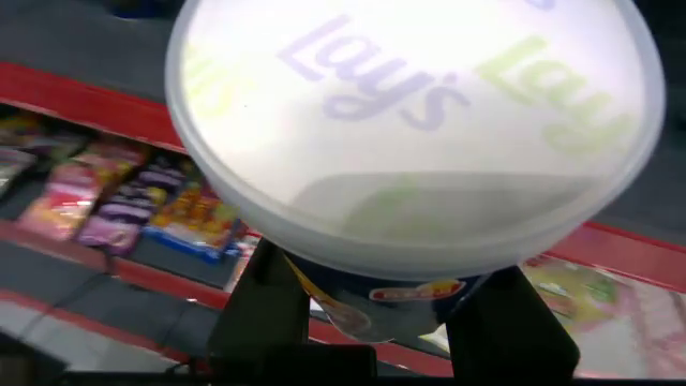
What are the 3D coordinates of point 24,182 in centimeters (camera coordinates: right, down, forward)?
(-68.7, -2.7, 76.4)

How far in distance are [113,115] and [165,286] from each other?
43.0 centimetres

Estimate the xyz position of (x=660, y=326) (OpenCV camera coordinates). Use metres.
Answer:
(0.471, 0.195, 0.530)

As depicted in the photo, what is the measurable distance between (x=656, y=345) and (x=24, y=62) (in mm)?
880

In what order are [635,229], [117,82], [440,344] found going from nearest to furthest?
[635,229] → [117,82] → [440,344]

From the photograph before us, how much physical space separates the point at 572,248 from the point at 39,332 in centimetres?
127.9

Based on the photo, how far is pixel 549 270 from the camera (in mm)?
547

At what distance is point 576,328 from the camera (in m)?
0.562

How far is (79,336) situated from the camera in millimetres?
984

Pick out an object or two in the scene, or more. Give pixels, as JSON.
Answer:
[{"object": "matching can", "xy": [413, 118]}]

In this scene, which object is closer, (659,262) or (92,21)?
(659,262)

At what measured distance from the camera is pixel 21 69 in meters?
0.349

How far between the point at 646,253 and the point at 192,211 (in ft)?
2.266

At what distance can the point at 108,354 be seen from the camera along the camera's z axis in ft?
3.172

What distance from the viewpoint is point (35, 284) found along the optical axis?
100.8 centimetres

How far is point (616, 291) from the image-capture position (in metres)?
0.522

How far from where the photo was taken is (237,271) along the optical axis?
664mm

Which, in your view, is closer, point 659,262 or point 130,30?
point 659,262
